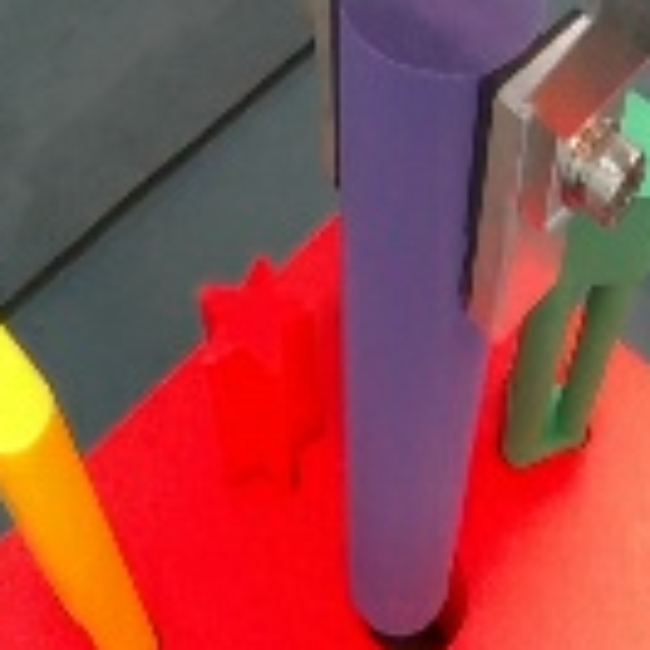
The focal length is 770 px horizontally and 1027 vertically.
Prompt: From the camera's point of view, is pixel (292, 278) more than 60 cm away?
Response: No.

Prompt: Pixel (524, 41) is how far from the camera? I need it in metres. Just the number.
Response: 0.118

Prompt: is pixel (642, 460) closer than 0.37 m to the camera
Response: Yes.

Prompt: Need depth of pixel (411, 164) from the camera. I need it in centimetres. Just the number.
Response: 12.8

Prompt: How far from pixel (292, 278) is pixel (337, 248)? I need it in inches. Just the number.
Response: 0.8

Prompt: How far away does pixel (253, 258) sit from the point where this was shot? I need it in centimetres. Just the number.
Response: 38.4

